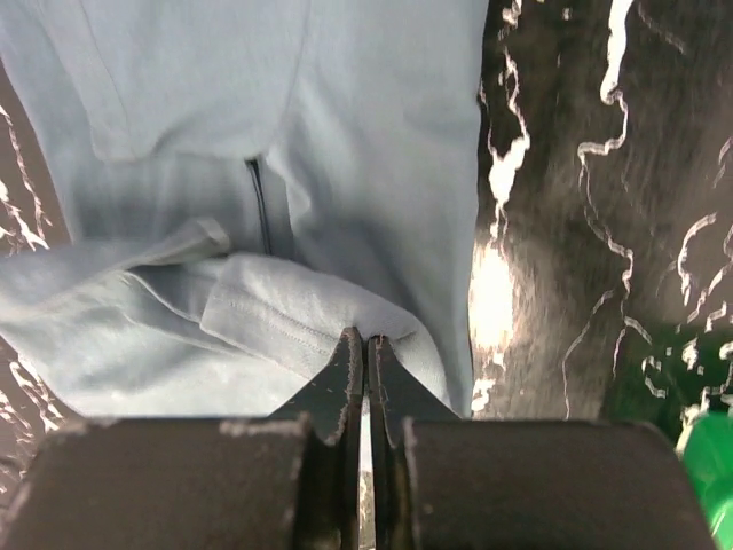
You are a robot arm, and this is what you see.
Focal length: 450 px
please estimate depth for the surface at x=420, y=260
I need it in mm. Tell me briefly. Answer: 199 mm or so.
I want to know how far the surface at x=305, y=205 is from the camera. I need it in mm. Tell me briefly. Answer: The camera is 203 mm from the surface at x=305, y=205.
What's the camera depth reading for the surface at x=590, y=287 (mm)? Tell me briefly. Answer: Maybe 209 mm.
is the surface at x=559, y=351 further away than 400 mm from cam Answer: No.
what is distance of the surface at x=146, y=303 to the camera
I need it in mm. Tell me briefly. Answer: Depth: 218 mm.
